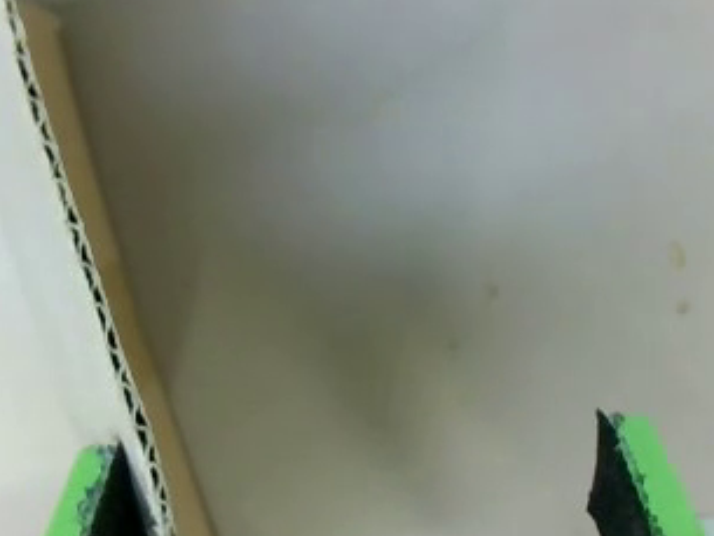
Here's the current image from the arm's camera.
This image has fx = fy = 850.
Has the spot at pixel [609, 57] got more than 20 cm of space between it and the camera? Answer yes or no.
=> Yes
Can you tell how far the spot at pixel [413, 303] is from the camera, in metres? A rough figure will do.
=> 0.33
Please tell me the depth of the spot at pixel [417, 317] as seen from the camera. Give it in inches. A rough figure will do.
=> 13
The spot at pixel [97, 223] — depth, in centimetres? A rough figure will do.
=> 32
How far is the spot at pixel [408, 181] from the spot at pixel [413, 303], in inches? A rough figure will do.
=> 2
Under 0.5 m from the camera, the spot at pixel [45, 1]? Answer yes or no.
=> Yes
